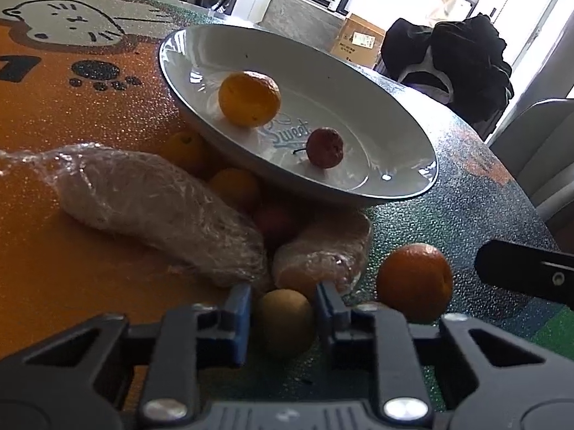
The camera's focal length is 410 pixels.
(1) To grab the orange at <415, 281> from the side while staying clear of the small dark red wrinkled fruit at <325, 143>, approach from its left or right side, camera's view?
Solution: right
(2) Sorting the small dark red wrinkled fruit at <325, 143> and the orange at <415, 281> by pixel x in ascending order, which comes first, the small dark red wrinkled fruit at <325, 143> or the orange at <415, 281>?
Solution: the small dark red wrinkled fruit
